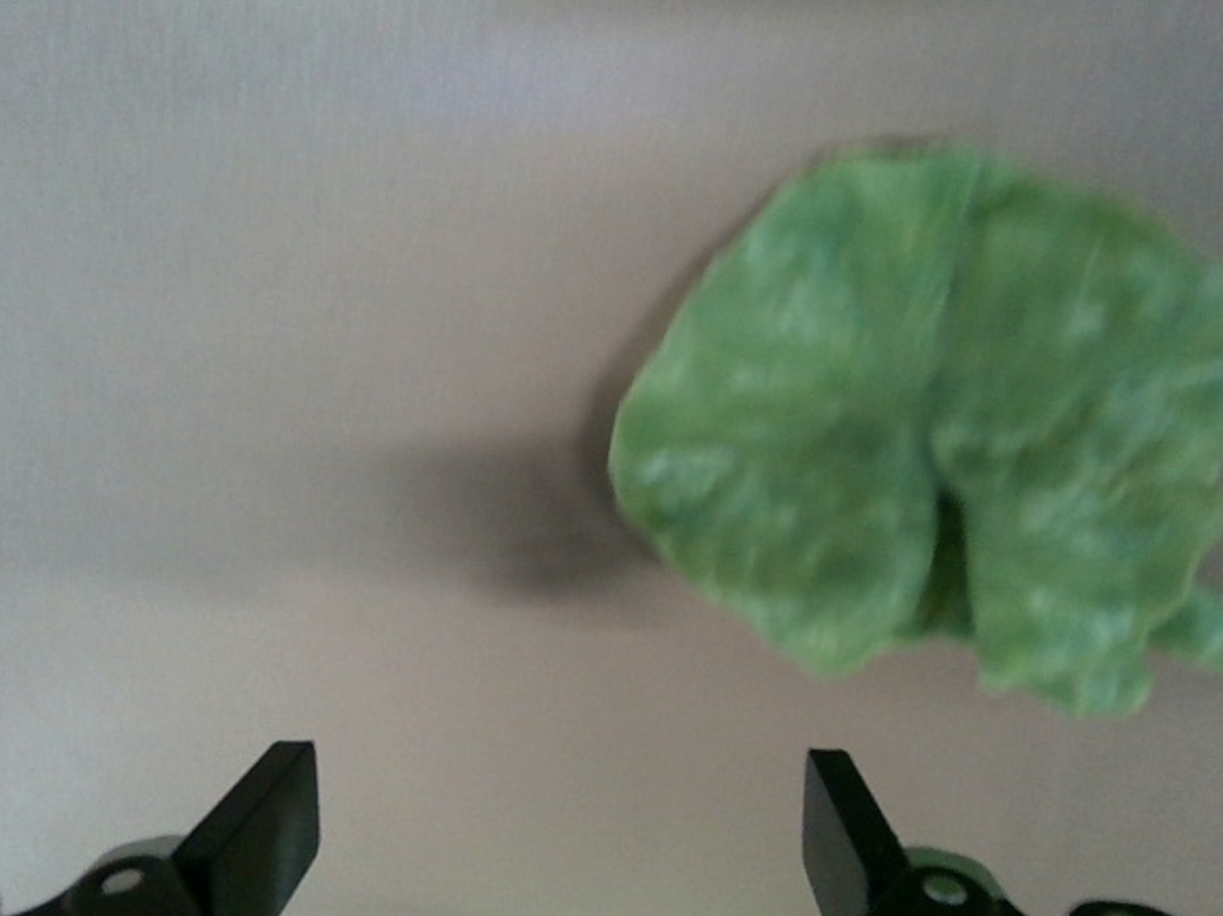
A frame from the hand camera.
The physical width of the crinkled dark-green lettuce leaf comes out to 4.4 in.
